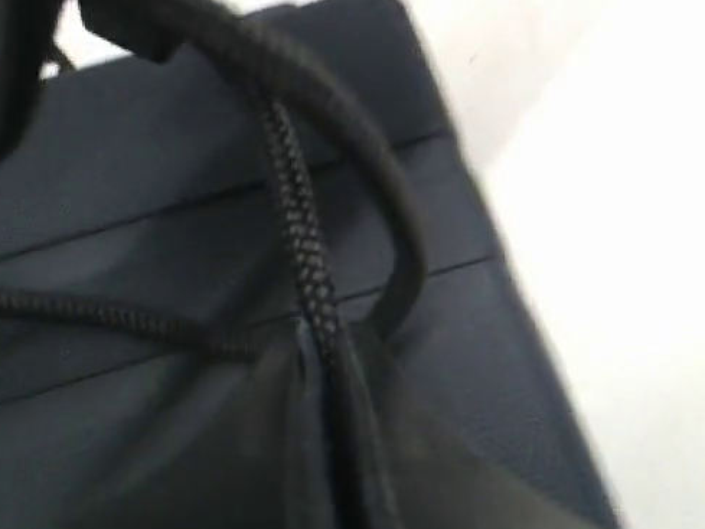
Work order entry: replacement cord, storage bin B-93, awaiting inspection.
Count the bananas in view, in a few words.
None in view
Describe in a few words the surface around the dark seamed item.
A plain, pale whitish surface
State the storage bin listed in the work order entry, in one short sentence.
The storage bin listed is B-93.
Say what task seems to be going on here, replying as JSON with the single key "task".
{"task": "handling a braided black cord"}
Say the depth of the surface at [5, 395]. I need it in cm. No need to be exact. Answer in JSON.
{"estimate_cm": 17}
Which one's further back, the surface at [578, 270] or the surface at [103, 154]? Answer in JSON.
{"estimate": "surface at [578, 270]"}
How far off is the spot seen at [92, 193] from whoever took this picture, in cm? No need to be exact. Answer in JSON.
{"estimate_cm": 19}
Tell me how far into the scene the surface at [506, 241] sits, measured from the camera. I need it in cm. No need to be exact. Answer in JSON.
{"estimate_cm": 24}
